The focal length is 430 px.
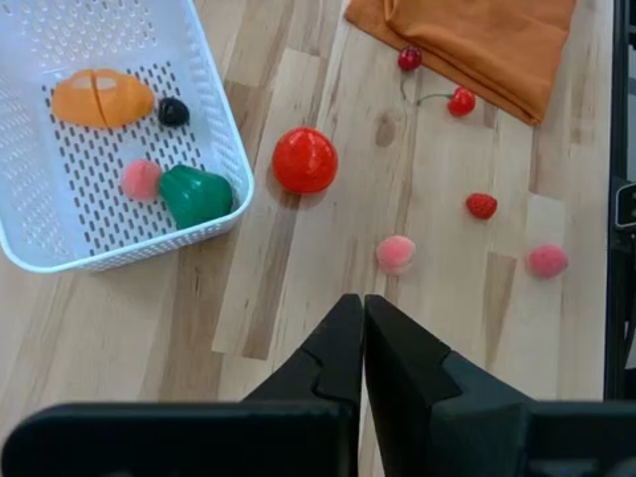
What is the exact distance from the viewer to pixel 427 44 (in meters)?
0.427

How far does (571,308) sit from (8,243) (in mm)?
455

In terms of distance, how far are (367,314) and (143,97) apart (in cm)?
32.2

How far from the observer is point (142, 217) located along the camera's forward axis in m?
0.344

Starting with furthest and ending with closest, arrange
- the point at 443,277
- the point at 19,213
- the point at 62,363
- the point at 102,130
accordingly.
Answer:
the point at 443,277 → the point at 102,130 → the point at 62,363 → the point at 19,213

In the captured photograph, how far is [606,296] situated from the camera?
1.365 ft

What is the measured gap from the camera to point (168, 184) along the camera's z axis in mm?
321

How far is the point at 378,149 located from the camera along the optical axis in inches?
15.74

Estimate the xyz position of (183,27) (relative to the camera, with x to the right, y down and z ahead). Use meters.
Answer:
(-0.104, -0.164, 0.336)

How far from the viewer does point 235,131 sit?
28.6 cm

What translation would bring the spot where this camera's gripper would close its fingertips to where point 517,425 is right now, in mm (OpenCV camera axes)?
(4, -4, -72)

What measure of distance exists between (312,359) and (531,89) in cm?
45.1

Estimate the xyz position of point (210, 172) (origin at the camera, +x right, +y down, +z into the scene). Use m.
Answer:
(-0.082, -0.050, 0.332)

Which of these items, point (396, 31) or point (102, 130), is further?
point (396, 31)

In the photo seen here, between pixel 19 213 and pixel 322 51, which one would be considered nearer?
pixel 19 213

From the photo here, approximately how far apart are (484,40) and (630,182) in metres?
0.213

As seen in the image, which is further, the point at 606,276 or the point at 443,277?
the point at 606,276

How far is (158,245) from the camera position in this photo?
0.287 metres

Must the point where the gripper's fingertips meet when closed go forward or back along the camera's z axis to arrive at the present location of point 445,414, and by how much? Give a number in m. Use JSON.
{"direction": "back", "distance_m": 0.055}

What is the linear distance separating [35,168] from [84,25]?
11.5cm

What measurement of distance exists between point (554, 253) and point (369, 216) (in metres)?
0.176

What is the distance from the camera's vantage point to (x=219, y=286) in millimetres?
347

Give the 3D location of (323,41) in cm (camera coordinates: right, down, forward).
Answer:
(0.6, -18.8, 41.1)

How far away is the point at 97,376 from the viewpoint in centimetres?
31.8

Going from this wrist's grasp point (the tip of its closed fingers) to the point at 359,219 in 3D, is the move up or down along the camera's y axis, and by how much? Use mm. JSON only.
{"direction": "up", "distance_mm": 37}

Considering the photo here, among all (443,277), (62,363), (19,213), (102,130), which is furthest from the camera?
(443,277)

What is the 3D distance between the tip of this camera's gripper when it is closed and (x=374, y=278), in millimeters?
267
